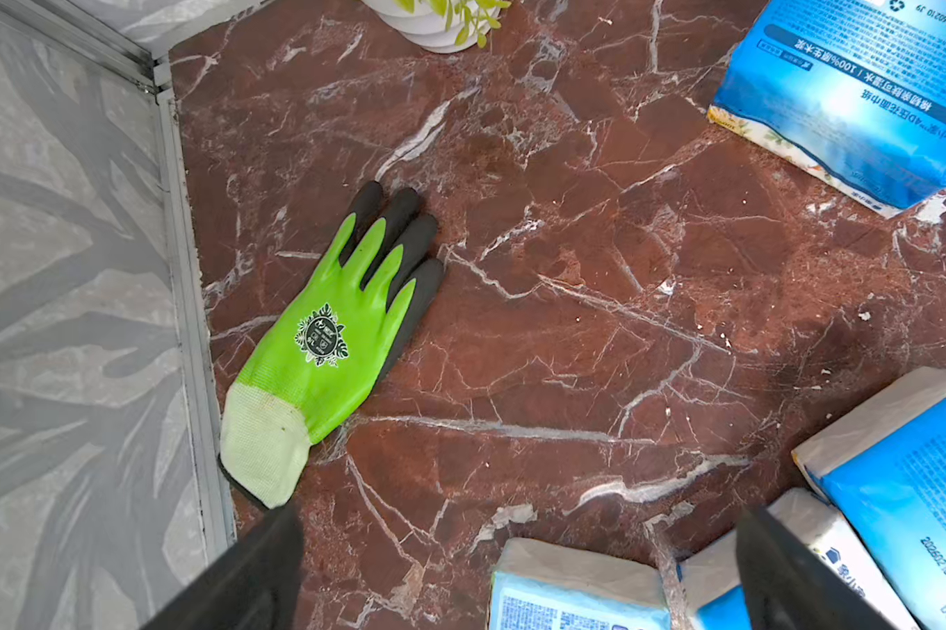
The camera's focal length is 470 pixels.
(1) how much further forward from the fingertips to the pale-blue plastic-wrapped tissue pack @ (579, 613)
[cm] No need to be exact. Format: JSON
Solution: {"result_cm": 9}
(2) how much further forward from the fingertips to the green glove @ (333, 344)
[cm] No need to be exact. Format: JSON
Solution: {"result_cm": 23}
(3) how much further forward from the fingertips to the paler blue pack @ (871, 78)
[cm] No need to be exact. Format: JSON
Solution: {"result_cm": 21}
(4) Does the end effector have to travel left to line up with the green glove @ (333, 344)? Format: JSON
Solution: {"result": true}
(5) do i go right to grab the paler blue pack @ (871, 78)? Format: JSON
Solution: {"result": true}
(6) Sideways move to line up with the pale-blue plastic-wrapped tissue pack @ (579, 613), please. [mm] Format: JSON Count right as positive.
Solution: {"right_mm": 31}
